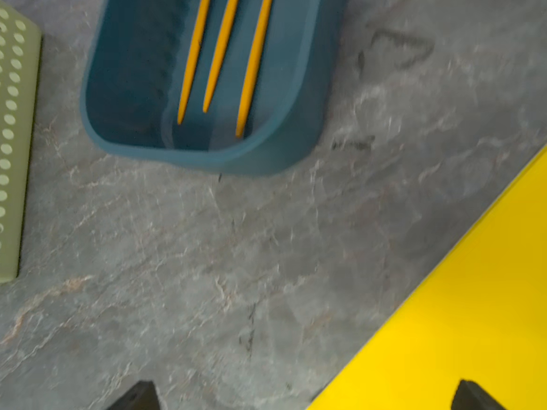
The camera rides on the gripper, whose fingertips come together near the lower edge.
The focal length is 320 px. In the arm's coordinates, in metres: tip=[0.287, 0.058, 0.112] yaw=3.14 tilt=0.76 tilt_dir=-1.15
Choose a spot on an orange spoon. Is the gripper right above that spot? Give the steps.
Orange spoon: pixel (244, 112)
Spot straight below the gripper: (363, 347)
Offset right in the image ≈ -0.078 m
Offset up in the image ≈ 0.152 m
Image right, in the arm's axes = (cos(yaw), sin(yaw)) = (cos(3.14), sin(3.14)) = (-1.000, 0.002)
Image up, in the arm's axes = (-sin(yaw), cos(yaw)) = (-0.002, -1.000)
Move = offset right × image right + offset up × image up = -0.078 × (-1.000, 0.002) + 0.152 × (-0.002, -1.000) = (0.078, -0.152) m
Goal = tip + move = (0.287, 0.058) + (0.078, -0.152) = (0.365, -0.094) m
Length of the move = √(0.078² + (-0.152)²) = 0.171 m
Lined up (within 0.02 m)? 0.171 ≥ 0.02, so no
